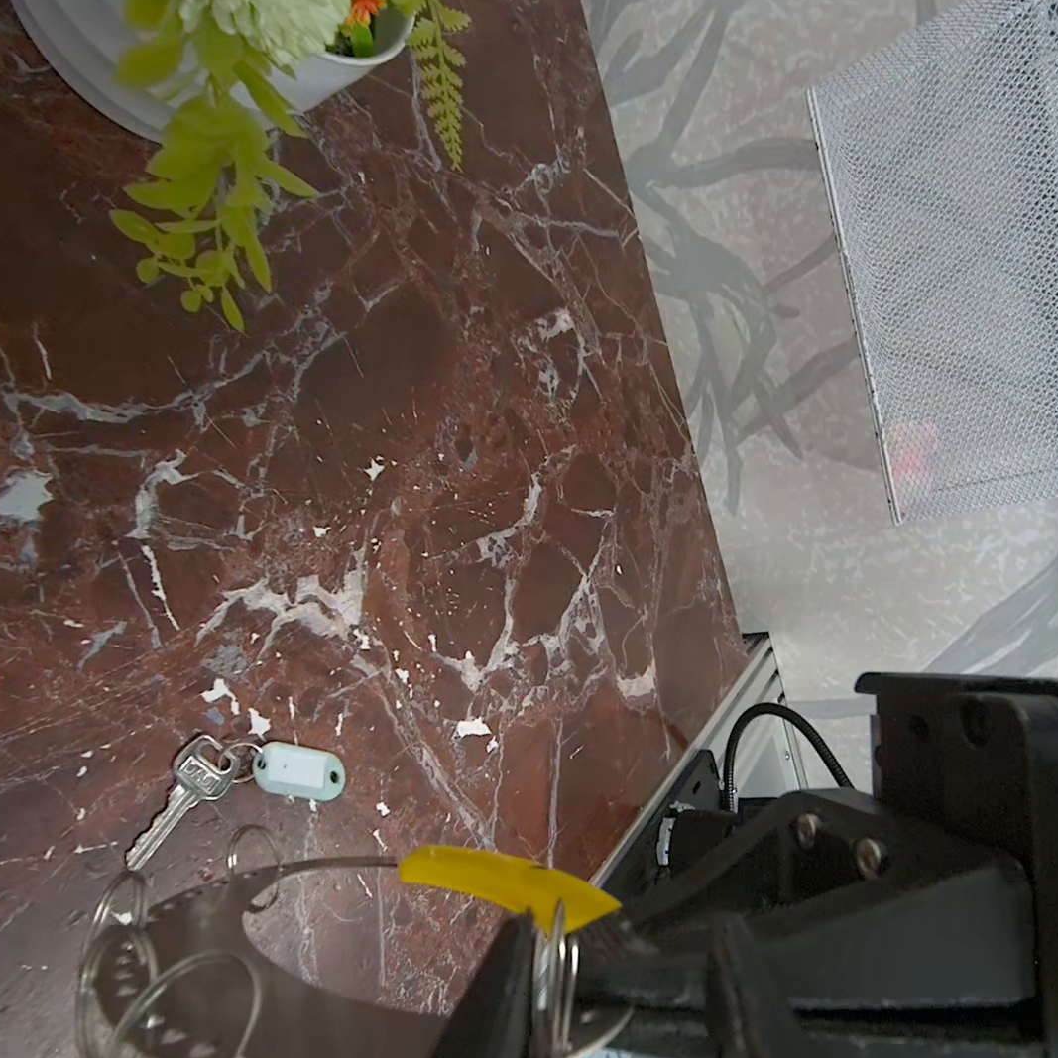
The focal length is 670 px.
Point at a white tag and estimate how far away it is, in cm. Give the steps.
Pixel: (299, 771)
Edges: (254, 762), (345, 781)
Apparent span = √((345 − 254)² + (781 − 762)²) = 93 px
Real span ≈ 4.7 cm
Depth = focal length × real span ÷ apparent span = 670 × 4.7 ÷ 93 = 33.9 cm
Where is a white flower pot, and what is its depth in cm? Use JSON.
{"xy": [81, 41], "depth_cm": 25.3}
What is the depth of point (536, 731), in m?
0.467
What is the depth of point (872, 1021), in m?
0.111
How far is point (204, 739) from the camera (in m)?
0.291
